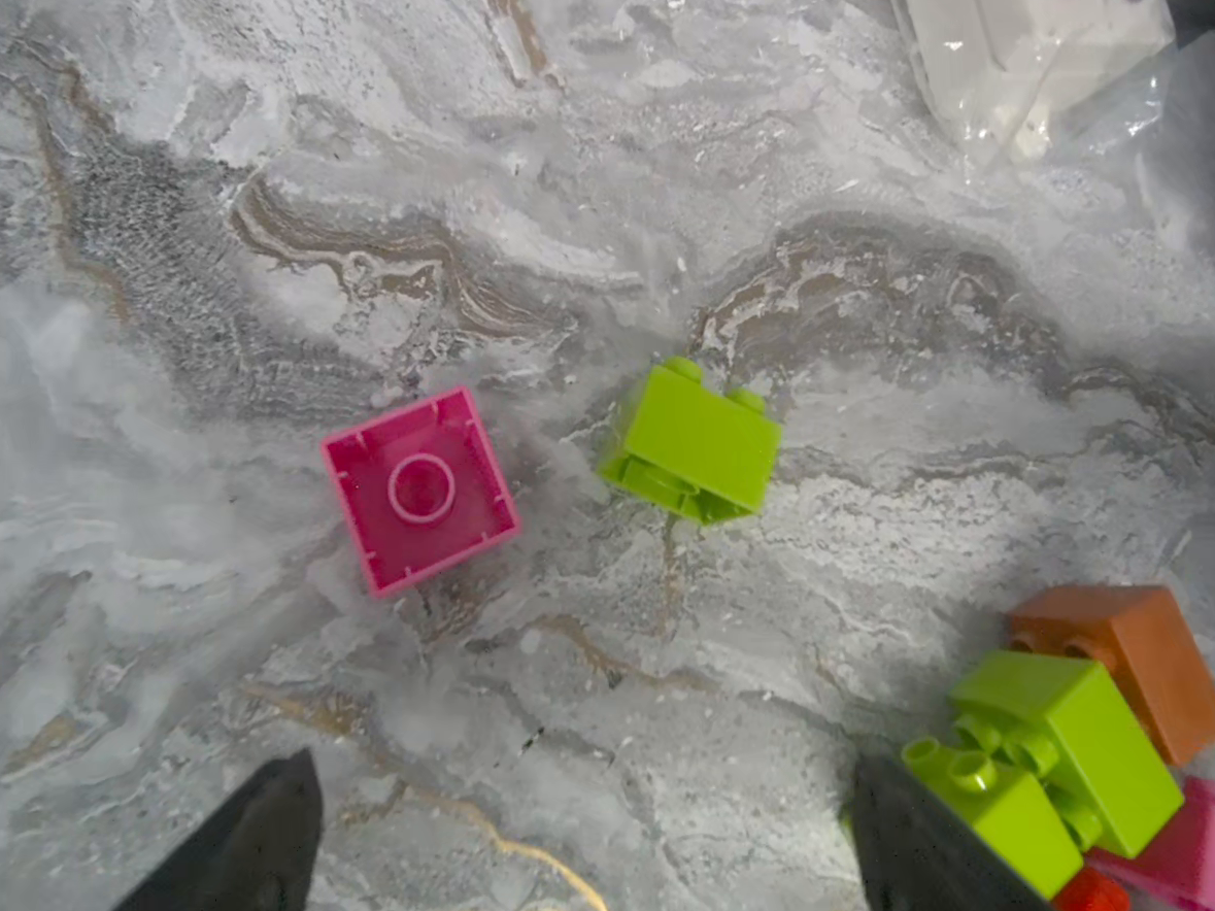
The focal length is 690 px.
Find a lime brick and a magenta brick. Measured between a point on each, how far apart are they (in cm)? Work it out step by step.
Lime brick: pixel (690, 445), depth: about 14.5 cm
Magenta brick: pixel (422, 490), depth: about 14.6 cm
Difference across the image: about 5.7 cm
Depth difference = 14.6 - 14.5 = 0.1 cm
Straight-line distance = sqrt(difference across the image^2 + depth difference^2) = sqrt(5.7^2 + 0.1^2) = 5.7 cm
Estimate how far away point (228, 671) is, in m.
0.146
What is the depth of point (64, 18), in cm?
17.2
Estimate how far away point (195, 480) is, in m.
0.153
